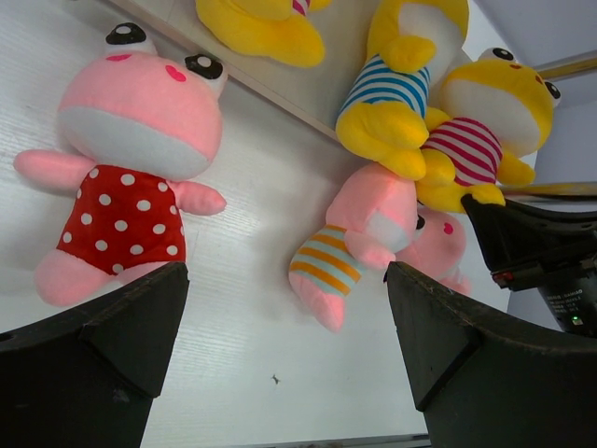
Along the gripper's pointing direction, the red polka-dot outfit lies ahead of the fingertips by 3.0 in.
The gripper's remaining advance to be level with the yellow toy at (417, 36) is 9.1 in.
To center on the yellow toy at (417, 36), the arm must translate right.
